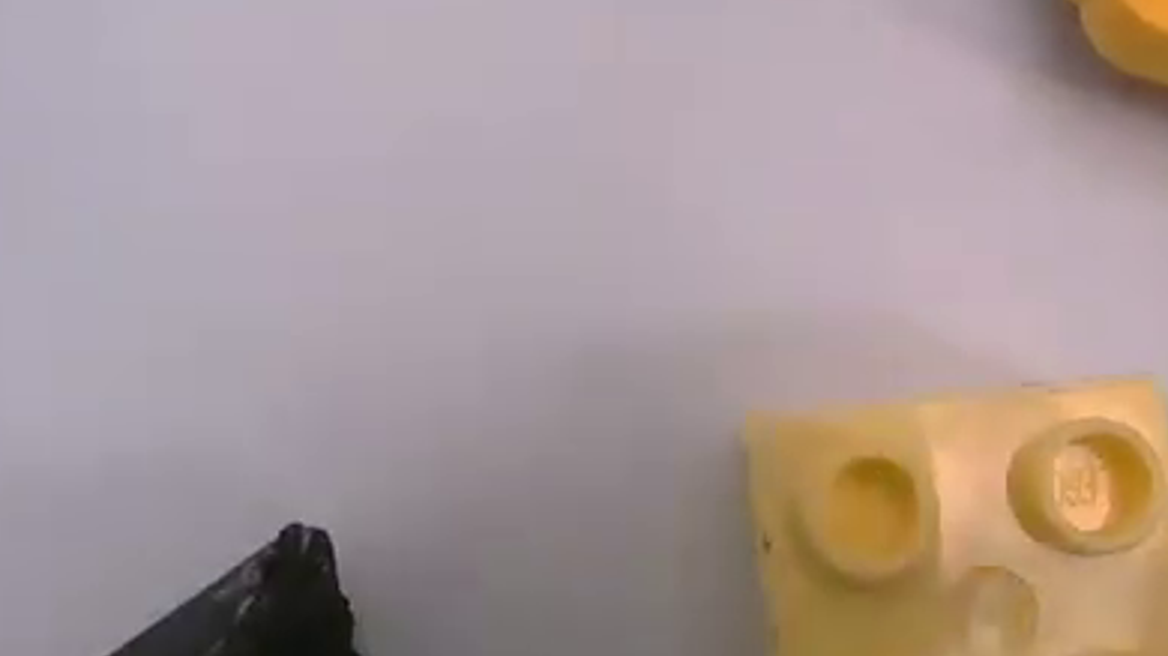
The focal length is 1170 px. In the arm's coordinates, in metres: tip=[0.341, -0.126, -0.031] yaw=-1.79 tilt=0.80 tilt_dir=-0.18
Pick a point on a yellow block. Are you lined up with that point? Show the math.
Yellow block: pixel (992, 630)
Going straight down, the gripper lands at: (753, 594)
Gap right in the image ≈ 0.017 m
Gap up in the image ≈ -0.002 m
Image right, in the arm's axes = (cos(yaw), sin(yaw)) = (cos(-1.79), sin(-1.79)) = (-0.217, -0.976)
Image up, in the arm's axes = (-sin(yaw), cos(yaw)) = (0.976, -0.217)
Move = gap right * image right + gap up * image up = 0.017 * (-0.217, -0.976) + (-0.002) * (0.976, -0.217) = (-0.006, -0.016) m
Target = tip + move = (0.341, -0.126) + (-0.006, -0.016) = (0.335, -0.142) m
Length of the move = sqrt((-0.006)^2 + (-0.016)^2) = 0.017 m
Lined up (within 0.02 m)? 0.017 < 0.02, so yes
